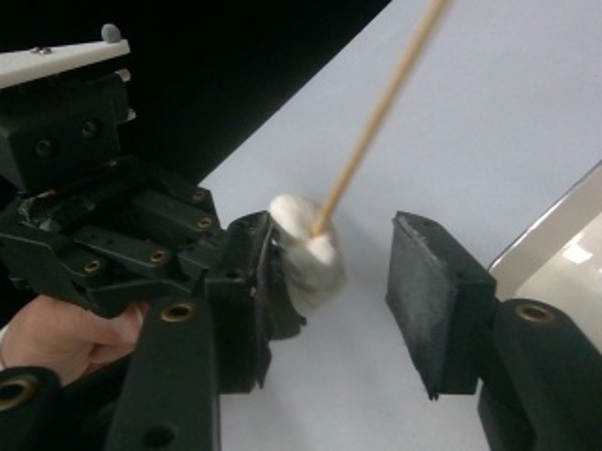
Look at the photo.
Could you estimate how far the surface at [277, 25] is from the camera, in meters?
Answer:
0.824 m
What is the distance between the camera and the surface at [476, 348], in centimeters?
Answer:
7.5 cm
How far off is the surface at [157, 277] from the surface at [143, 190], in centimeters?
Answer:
5.4 cm
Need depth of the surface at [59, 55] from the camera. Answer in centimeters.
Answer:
13.8 cm
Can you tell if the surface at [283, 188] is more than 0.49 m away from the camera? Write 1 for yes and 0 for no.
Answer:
0
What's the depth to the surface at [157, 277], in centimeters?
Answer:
13.2 cm
